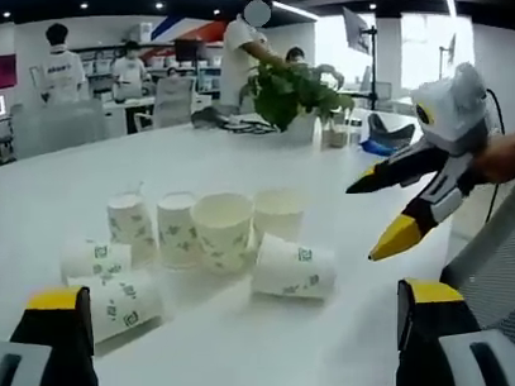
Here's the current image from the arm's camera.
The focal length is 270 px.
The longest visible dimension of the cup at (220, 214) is 9.9 centimetres.
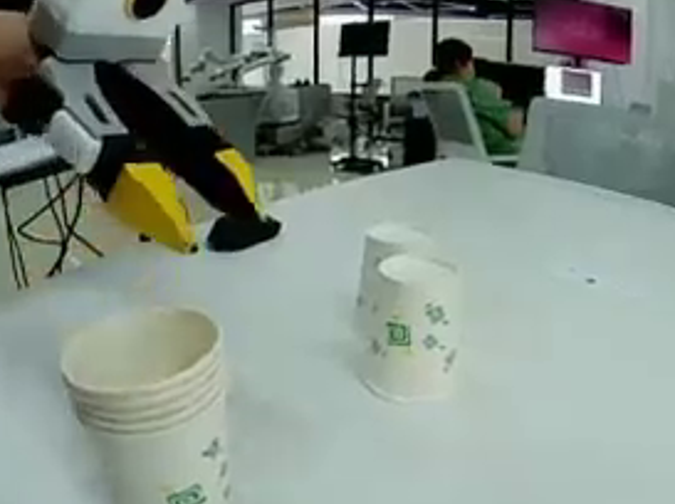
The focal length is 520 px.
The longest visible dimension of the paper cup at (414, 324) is 9.6 centimetres.
